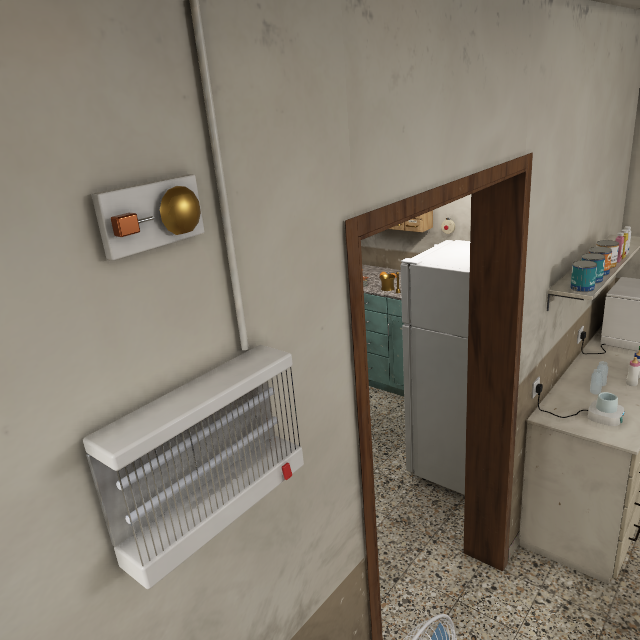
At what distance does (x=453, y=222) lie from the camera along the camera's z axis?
432.3cm

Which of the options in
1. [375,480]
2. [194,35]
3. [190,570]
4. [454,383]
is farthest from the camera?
[375,480]

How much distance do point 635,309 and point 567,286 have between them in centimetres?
84.5

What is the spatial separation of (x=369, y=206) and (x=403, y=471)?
267.1cm

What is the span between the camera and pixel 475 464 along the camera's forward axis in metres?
2.736

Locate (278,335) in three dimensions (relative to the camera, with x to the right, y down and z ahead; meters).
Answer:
(-0.089, 0.033, 1.193)

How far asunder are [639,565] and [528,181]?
2085mm

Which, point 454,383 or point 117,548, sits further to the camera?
point 454,383

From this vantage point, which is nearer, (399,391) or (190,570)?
(190,570)

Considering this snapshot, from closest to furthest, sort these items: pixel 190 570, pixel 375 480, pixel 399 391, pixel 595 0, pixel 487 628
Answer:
pixel 190 570
pixel 595 0
pixel 487 628
pixel 375 480
pixel 399 391

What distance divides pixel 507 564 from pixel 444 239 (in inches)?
96.67

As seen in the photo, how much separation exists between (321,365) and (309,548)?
0.495 meters

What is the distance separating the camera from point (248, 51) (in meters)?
0.991

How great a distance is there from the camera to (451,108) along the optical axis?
1.593m

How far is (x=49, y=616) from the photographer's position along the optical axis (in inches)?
35.01

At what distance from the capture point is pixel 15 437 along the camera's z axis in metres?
0.794

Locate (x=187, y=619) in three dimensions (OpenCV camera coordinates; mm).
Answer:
(-271, 612, 1136)

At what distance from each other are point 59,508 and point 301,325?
0.597m

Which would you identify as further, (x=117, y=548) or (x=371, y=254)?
(x=371, y=254)

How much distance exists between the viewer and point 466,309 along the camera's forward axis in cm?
291.3

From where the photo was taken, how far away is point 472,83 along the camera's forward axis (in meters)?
1.664

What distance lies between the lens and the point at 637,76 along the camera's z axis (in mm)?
3190

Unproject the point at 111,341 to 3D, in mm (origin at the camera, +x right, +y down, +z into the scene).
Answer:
(-332, 34, 885)
